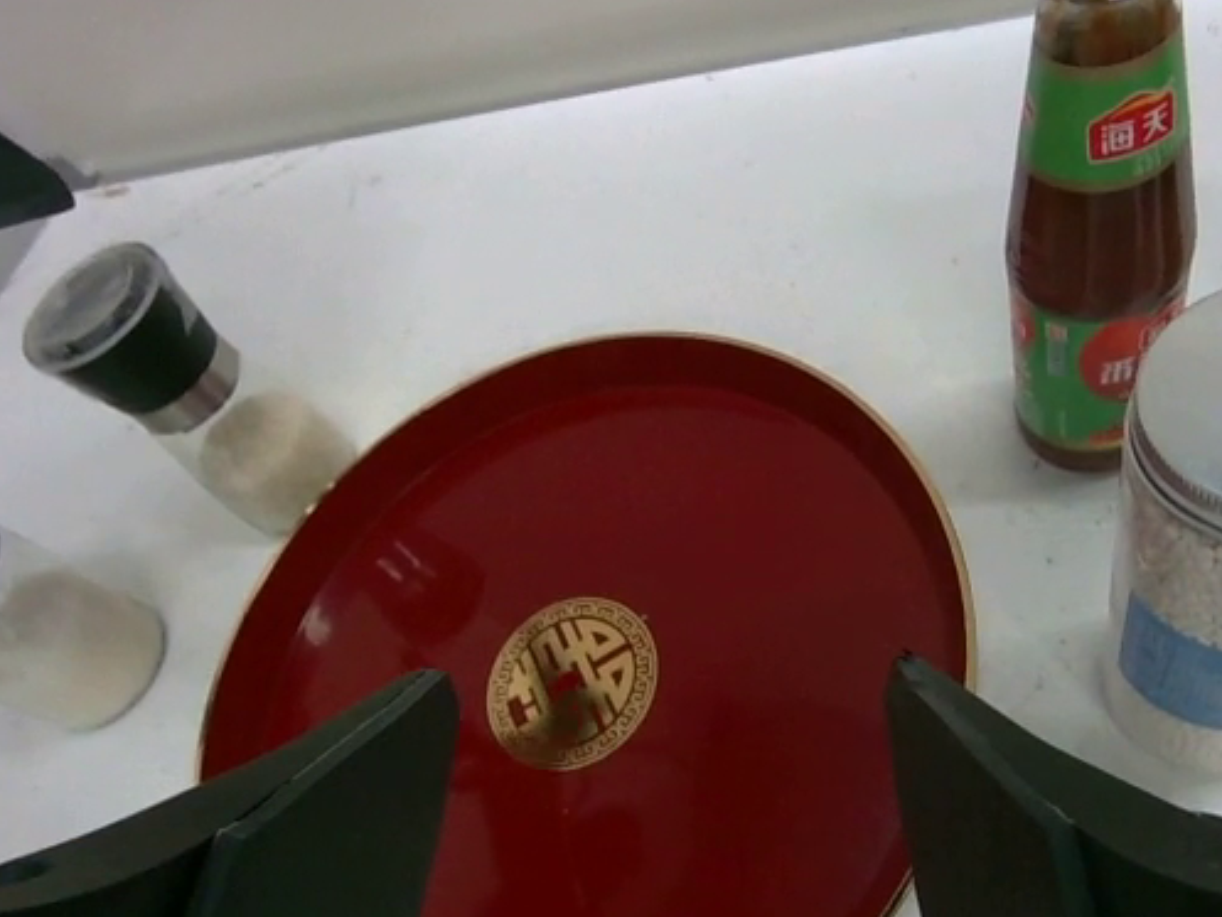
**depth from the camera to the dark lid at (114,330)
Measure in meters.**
approximately 0.355 meters

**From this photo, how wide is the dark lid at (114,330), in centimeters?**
approximately 6.6 centimeters

